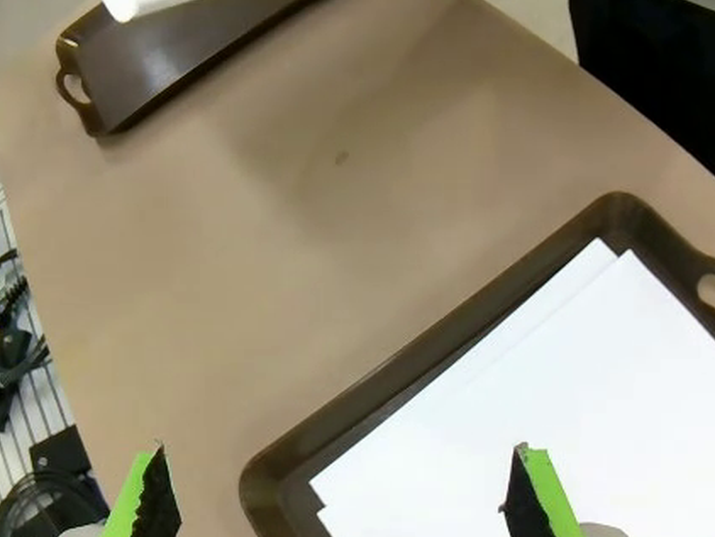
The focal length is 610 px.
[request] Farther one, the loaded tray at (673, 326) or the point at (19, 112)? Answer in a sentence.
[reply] Between the point at (19, 112) and the loaded tray at (673, 326), the one that lies farther from the camera is the point at (19, 112).
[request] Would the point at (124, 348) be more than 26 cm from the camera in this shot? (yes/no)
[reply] Yes
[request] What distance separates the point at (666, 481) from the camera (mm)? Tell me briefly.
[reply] The depth of the point at (666, 481) is 379 mm.
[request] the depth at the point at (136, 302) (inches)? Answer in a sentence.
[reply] Measured from the camera, the point at (136, 302) is 22.6 in away.
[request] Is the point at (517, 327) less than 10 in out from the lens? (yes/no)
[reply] No
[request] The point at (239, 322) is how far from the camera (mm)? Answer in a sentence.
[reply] The distance between the lens and the point at (239, 322) is 531 mm.
